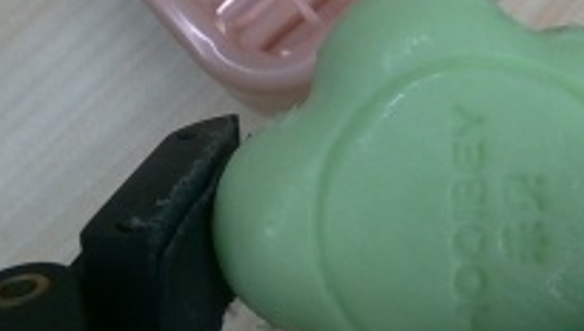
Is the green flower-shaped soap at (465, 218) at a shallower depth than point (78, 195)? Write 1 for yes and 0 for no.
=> 1
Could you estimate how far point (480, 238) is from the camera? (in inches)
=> approx. 2.7 inches
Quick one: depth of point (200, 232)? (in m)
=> approx. 0.079 meters
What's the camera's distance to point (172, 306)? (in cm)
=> approx. 7.3 centimeters
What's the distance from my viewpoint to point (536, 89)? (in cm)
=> approx. 6.8 centimeters
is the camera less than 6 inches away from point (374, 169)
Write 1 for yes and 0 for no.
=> 1
